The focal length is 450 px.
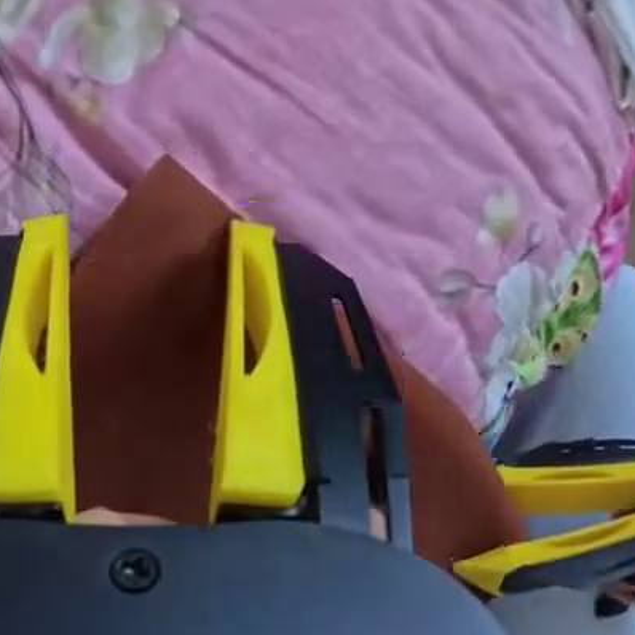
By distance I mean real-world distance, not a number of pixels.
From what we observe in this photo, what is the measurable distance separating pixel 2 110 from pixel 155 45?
0.289 ft

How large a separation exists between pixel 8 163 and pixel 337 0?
20.7 cm

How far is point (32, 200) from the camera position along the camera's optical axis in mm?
174

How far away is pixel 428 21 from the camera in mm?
245

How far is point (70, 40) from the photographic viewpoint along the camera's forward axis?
0.17 meters

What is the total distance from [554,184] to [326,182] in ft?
0.57

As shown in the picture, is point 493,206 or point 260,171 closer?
point 260,171

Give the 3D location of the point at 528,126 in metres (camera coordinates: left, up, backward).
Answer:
(-0.149, 0.114, -0.277)

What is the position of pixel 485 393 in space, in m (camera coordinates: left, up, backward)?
(-0.100, -0.046, -0.265)

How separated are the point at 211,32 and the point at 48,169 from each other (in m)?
0.11

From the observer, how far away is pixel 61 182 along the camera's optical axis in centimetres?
17.9

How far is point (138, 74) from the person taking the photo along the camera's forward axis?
186mm

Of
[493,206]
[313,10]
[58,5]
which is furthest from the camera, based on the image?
[493,206]

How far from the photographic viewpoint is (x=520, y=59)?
0.27 metres

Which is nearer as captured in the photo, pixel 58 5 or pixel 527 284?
pixel 58 5

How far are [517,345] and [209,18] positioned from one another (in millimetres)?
259

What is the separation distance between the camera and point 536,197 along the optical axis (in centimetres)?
28.1

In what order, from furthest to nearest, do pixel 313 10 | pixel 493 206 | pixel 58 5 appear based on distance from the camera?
pixel 493 206, pixel 313 10, pixel 58 5

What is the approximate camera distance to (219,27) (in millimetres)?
198

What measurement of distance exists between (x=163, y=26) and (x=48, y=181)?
10.3 cm

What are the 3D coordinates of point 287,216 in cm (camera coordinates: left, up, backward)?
(1.3, 4.9, -21.8)

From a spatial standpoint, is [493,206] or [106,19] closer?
[106,19]

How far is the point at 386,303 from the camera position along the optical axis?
9.45 inches
